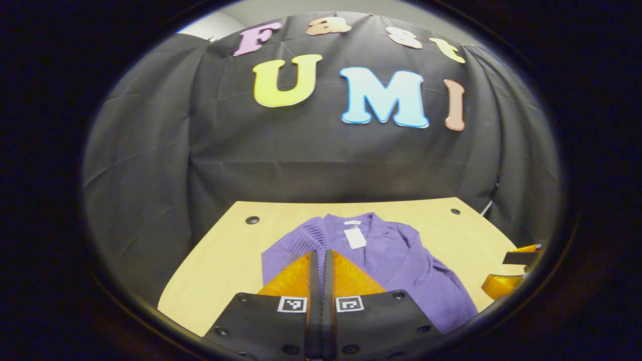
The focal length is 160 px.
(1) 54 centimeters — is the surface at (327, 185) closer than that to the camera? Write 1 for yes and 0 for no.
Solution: 0
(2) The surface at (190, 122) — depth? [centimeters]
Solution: 74.1 centimeters
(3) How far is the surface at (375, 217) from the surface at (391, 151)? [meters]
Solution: 0.354 meters
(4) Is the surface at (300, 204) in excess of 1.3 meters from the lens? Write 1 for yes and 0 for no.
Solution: 0
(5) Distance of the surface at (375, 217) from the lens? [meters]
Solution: 0.560 meters
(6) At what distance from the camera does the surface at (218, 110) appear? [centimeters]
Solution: 71.0 centimeters
